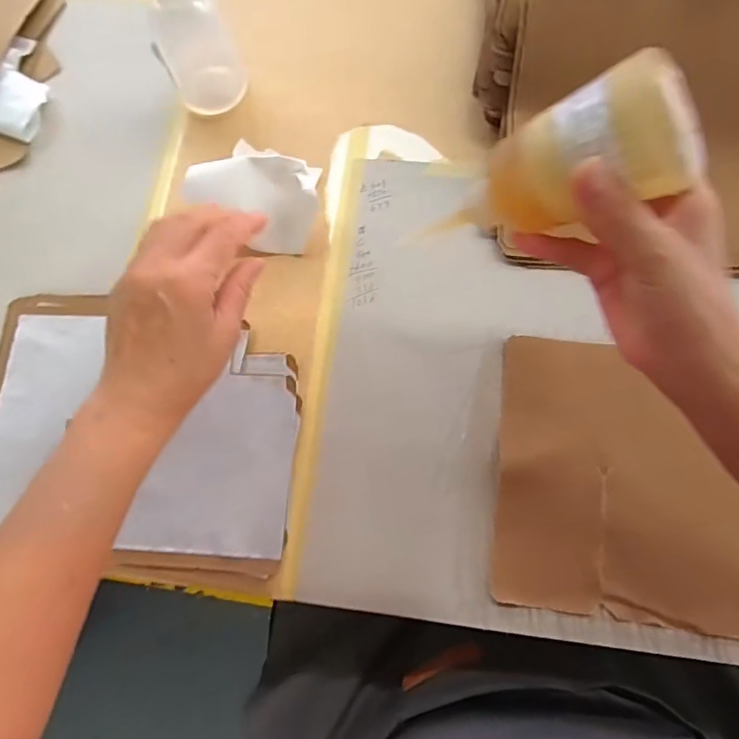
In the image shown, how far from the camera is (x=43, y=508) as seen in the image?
246 millimetres

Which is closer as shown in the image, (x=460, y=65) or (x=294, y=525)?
(x=294, y=525)

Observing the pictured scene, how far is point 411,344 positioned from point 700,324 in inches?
7.88

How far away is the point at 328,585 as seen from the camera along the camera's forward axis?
1.167ft

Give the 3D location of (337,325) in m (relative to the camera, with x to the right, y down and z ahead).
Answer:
(-0.026, -0.036, 0.399)

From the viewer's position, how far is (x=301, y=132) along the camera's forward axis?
0.45 m

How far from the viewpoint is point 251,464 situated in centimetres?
37.0

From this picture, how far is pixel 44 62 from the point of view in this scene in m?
0.46

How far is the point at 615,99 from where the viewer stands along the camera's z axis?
0.22 m

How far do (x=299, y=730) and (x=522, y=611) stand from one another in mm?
201

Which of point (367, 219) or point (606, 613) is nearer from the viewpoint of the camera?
point (606, 613)

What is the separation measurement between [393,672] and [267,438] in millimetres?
220

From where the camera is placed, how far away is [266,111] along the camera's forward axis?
453 mm

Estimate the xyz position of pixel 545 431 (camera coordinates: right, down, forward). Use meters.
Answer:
(0.129, 0.045, 0.375)

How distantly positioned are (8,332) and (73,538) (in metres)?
0.24

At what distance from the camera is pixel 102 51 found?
0.48m

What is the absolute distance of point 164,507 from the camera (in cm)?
36.6

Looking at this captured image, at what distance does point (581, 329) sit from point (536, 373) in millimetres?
51

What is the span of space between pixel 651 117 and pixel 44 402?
1.443ft

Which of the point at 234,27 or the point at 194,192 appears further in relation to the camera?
the point at 234,27

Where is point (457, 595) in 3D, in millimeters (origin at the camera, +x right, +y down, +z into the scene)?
(59, 153, 350)
